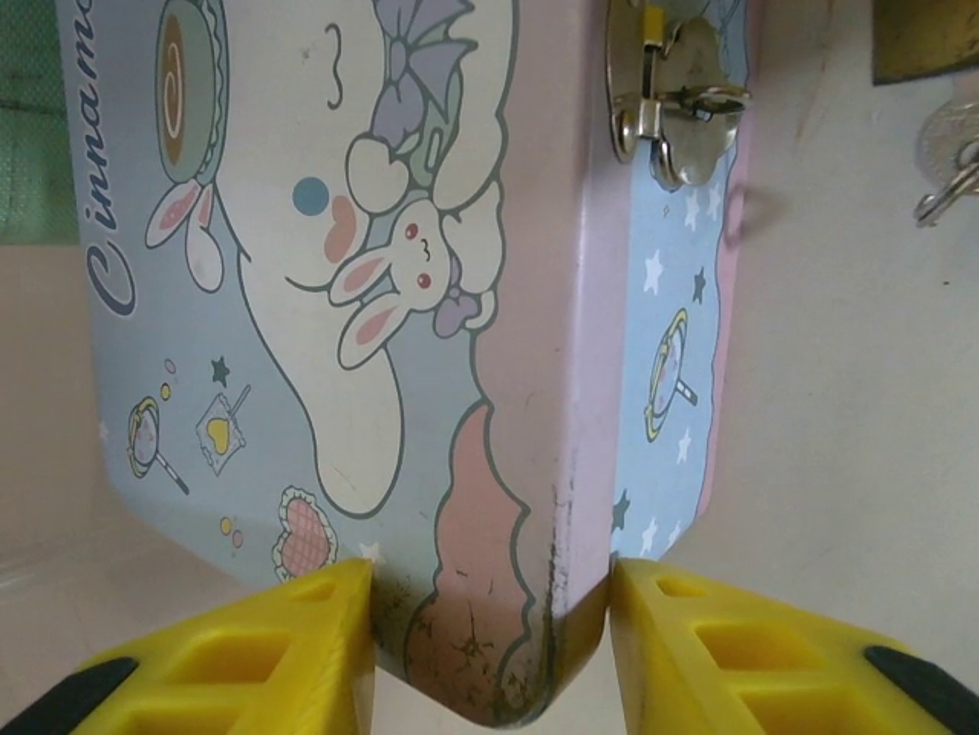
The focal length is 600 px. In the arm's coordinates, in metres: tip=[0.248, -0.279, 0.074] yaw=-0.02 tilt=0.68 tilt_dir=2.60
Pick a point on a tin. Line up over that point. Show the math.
Tin: at (384, 276)
Where the gripper would land: (500, 590)
Offset right in the image: about -0.005 m
Offset up in the image: about 0.049 m
Image right, in the arm's axes = (cos(yaw), sin(yaw)) = (cos(-0.02), sin(-0.02)) = (1.000, -0.020)
Image up, in the arm's axes = (-sin(yaw), cos(yaw)) = (0.020, 1.000)
Move = offset right * image right + offset up * image up = -0.005 * (1.000, -0.020) + 0.049 * (0.020, 1.000) = (-0.004, 0.049) m
Goal = tip + move = (0.248, -0.279) + (-0.004, 0.049) = (0.244, -0.230) m
Length of the move = sqrt((-0.004)^2 + 0.049^2) = 0.049 m
Already lined up (within 0.02 m)? 0.049 >= 0.02, so no
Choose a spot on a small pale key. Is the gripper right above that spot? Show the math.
Small pale key: at (949, 153)
Where the gripper would land: (500, 590)
Offset right in the image: about 0.053 m
Offset up in the image: about 0.068 m
Image right, in the arm's axes = (cos(yaw), sin(yaw)) = (cos(-0.02), sin(-0.02)) = (1.000, -0.020)
Image up, in the arm's axes = (-sin(yaw), cos(yaw)) = (0.020, 1.000)
Move = offset right * image right + offset up * image up = 0.053 * (1.000, -0.020) + 0.068 * (0.020, 1.000) = (0.054, 0.067) m
Goal = tip + move = (0.248, -0.279) + (0.054, 0.067) = (0.302, -0.212) m
Length of the move = sqrt(0.054^2 + 0.067^2) = 0.086 m
Lined up (within 0.02 m)? 0.086 >= 0.02, so no
